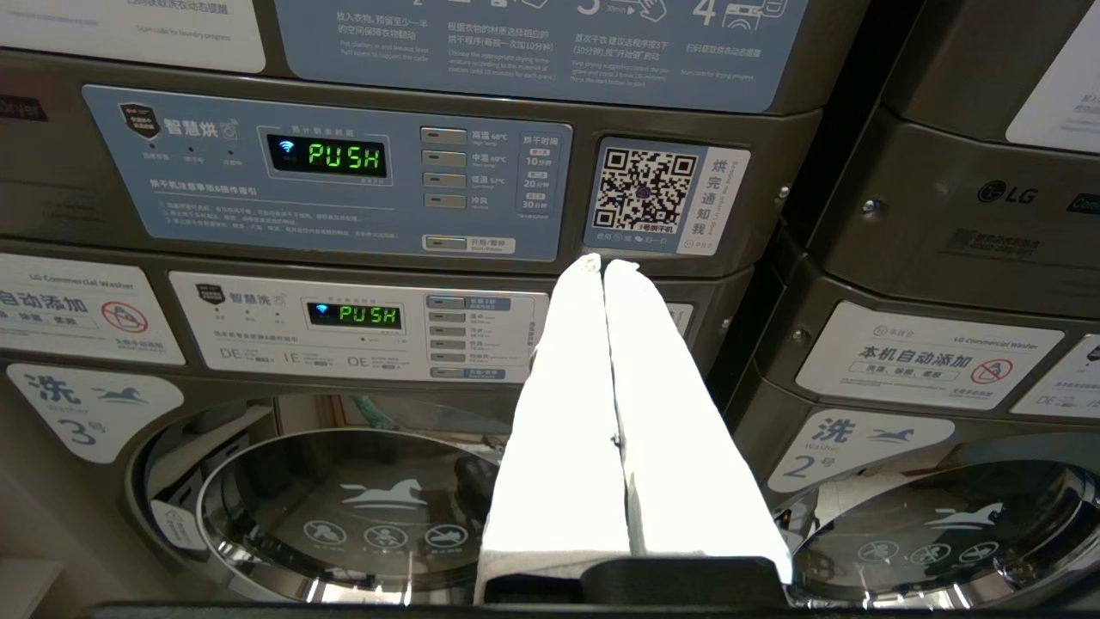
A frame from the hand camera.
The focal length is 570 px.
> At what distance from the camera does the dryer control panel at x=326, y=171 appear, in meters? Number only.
0.355
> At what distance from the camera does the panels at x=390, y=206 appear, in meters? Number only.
0.373
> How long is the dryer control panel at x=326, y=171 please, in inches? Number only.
11.0
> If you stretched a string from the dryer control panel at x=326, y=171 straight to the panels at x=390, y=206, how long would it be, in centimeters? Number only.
4.3
